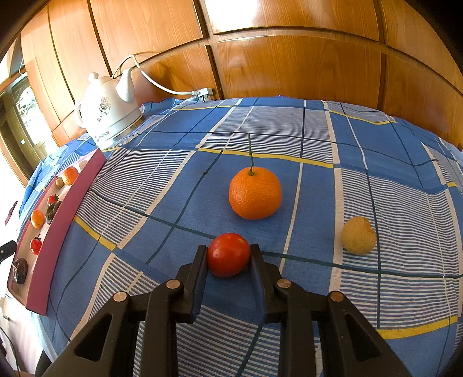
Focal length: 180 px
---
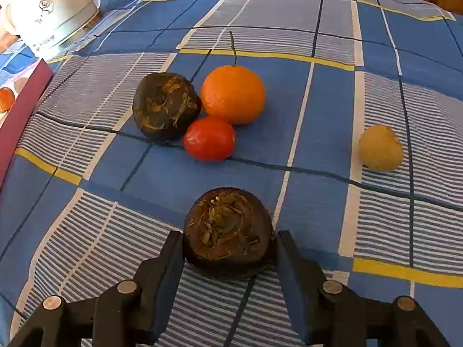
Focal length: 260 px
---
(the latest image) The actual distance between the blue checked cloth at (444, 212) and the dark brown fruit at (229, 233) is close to 126 millimetres.
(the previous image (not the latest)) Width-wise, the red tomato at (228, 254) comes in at 27 millimetres.
